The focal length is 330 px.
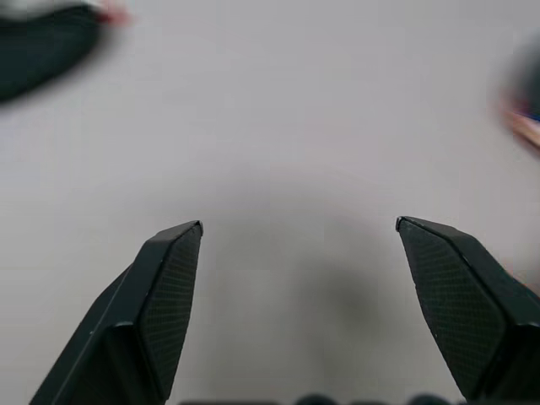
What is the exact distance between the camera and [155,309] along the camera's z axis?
6.5 centimetres

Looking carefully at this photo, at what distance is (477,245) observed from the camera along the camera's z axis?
7.4cm

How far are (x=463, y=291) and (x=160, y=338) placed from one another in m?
0.063

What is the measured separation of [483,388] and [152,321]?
2.59 inches

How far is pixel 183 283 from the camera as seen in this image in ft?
0.267

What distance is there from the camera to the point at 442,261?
0.078m

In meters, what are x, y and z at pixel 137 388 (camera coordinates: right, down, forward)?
(-0.024, 0.035, 0.063)

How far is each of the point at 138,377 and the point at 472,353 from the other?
0.217ft

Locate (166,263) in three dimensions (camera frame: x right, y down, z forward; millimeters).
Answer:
(-21, 13, 71)

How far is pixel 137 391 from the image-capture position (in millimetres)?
62

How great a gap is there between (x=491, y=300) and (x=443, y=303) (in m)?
0.016

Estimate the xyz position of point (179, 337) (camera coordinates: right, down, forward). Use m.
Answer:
(-0.020, 0.032, 0.077)

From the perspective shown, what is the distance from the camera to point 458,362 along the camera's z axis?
0.071 meters

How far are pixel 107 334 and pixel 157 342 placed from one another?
0.011 meters

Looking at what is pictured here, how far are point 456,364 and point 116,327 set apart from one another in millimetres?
71

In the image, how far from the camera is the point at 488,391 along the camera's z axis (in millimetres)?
64

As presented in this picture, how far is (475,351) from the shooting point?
2.58 inches

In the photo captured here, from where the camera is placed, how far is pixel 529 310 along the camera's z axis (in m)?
0.058
